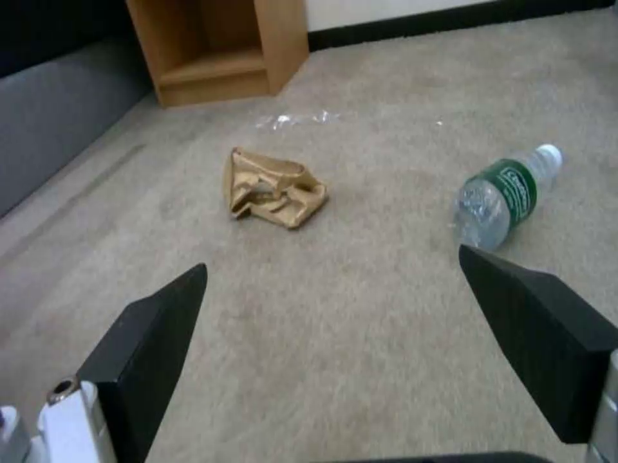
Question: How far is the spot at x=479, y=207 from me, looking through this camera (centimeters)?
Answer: 32.8 cm from the camera.

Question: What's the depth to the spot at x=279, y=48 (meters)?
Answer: The camera is 0.864 m from the spot at x=279, y=48.

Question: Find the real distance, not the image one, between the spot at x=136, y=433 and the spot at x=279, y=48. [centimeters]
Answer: About 88.5 cm.

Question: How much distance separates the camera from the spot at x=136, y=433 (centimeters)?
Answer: I'd estimate 7.8 cm.

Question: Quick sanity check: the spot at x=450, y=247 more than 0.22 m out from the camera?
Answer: yes

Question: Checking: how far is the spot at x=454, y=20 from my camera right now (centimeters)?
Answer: About 92.3 cm.

